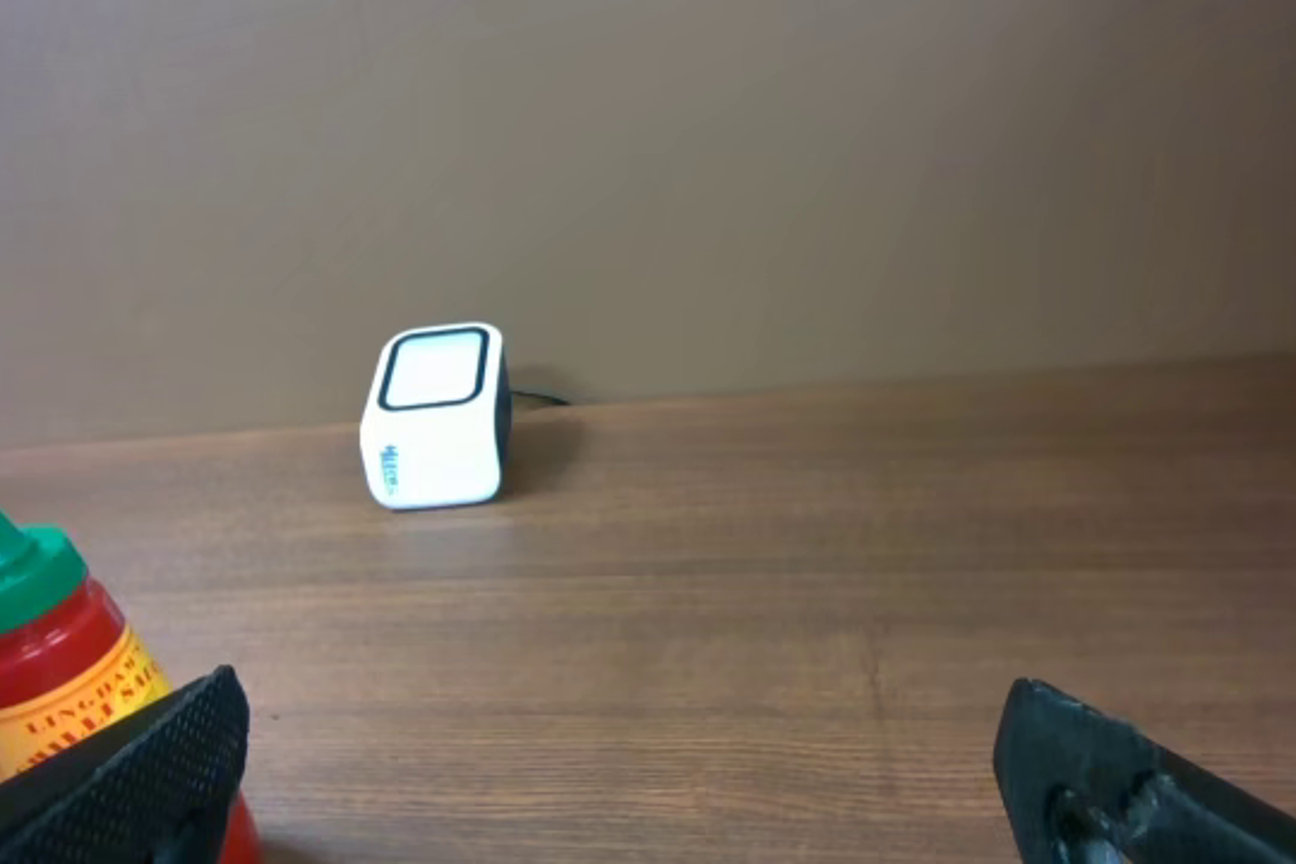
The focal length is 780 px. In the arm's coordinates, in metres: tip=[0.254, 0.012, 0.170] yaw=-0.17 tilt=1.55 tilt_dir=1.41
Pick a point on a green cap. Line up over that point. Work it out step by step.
Green cap: at (1, 574)
Where the gripper would land: below the picture
Offset right in the picture ≈ -0.169 m
Offset up in the picture ≈ 0.095 m
Picture right, in the arm's axes = (cos(yaw), sin(yaw)) = (cos(-0.17), sin(-0.17)) = (0.986, -0.169)
Picture up, in the arm's axes = (-sin(yaw), cos(yaw)) = (0.169, 0.986)
Move = offset right × picture right + offset up × picture up = -0.169 × (0.986, -0.169) + 0.095 × (0.169, 0.986) = (-0.151, 0.122) m
Target = tip + move = (0.254, 0.012) + (-0.151, 0.122) = (0.103, 0.134) m
Length of the move = √((-0.151)² + 0.122²) = 0.194 m
Lined up to begin with (within 0.02 m)? 0.194 ≥ 0.02, so no
